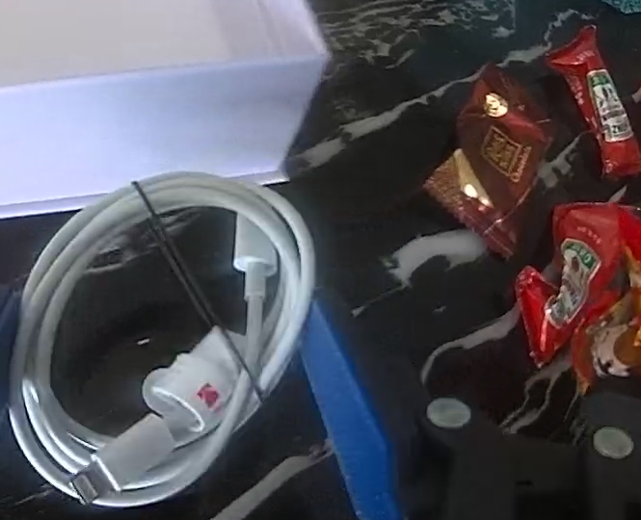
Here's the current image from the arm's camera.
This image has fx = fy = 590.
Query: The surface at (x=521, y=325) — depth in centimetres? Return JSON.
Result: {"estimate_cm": 20.3}
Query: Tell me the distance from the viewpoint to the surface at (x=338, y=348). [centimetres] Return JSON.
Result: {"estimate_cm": 10.5}
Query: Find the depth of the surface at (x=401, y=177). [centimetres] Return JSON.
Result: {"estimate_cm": 21.1}
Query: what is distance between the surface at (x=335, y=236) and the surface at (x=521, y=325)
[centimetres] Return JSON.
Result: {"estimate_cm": 7.5}
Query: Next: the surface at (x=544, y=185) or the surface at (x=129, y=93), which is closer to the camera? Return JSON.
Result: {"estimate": "surface at (x=129, y=93)"}
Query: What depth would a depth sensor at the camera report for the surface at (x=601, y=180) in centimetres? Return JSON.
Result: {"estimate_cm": 24.5}
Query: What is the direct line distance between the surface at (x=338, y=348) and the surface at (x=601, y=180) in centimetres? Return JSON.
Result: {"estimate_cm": 19.3}
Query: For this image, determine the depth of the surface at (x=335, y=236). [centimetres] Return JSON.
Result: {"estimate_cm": 19.3}
